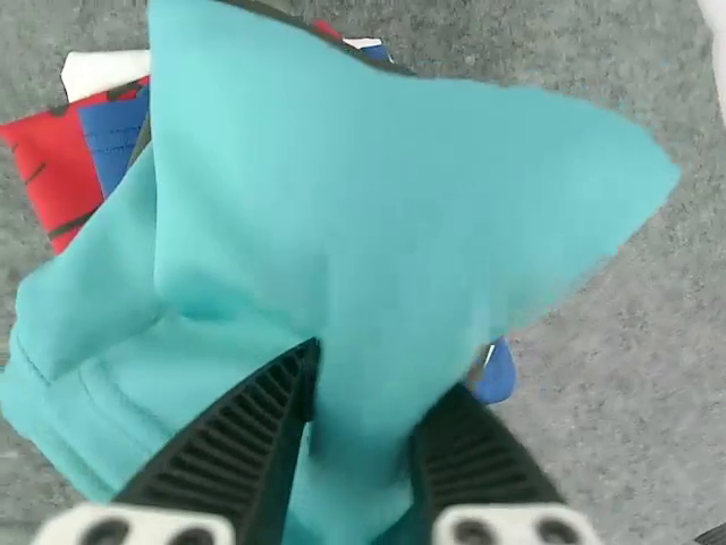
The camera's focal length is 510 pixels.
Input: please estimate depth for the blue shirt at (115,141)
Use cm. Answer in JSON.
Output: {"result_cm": 19.8}
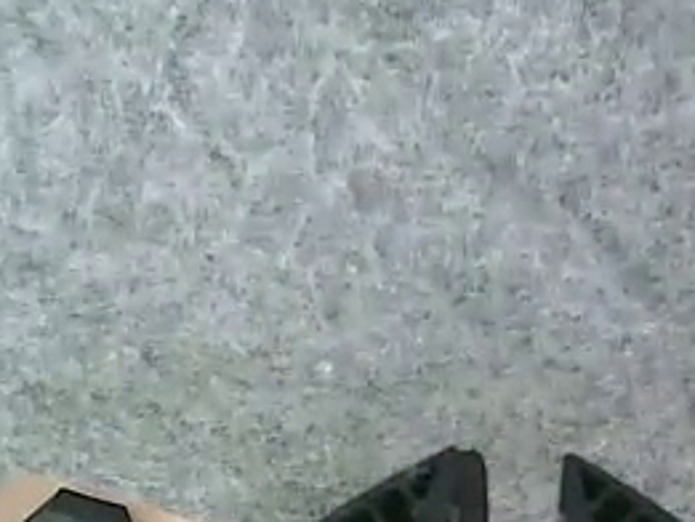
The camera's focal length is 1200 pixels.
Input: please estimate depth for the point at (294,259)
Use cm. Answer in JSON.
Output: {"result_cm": 22.0}
